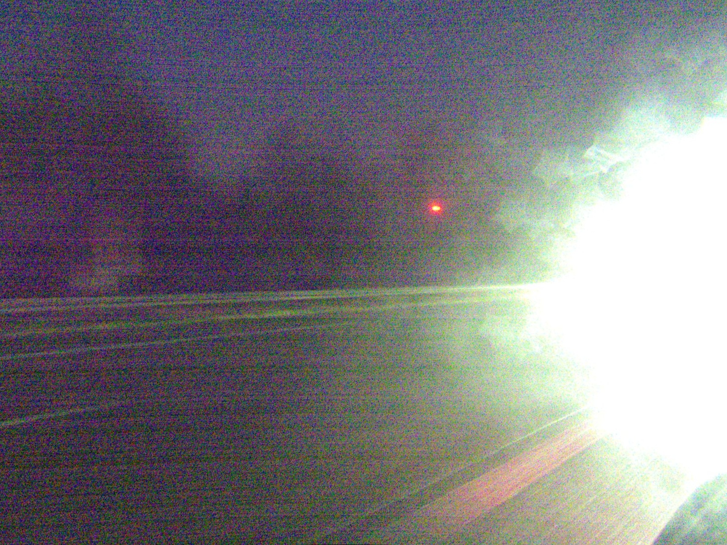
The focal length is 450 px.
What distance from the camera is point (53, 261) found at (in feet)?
58.6

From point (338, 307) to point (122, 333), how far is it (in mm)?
7752

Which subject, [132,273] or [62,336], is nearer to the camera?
[62,336]

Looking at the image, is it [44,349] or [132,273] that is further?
[132,273]

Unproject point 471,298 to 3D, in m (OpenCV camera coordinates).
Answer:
(5.16, 1.20, 21.86)

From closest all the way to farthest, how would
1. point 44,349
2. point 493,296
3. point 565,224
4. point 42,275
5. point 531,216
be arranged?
point 44,349
point 42,275
point 493,296
point 565,224
point 531,216

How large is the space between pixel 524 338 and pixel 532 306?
8.86 metres

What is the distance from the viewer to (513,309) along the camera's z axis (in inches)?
662

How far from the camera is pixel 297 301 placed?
1836cm

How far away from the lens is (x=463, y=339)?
9554 mm

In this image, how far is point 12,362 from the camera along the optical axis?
22.3 ft

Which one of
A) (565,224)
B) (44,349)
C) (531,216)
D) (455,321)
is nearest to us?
(44,349)

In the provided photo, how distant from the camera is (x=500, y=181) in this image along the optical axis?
1459 inches

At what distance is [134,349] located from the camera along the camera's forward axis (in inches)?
316

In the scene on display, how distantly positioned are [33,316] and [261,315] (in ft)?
21.5

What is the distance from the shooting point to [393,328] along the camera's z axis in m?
11.1

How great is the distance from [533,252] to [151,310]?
3140cm

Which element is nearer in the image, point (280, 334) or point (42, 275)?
point (280, 334)

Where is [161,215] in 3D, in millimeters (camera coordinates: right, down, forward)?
(-9092, -2470, 19972)

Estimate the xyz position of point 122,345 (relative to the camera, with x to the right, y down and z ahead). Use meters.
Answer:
(-4.54, 1.33, 8.36)

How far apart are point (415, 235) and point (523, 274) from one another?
9.94m

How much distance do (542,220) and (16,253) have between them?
42.8 metres

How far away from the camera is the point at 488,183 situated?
126 ft
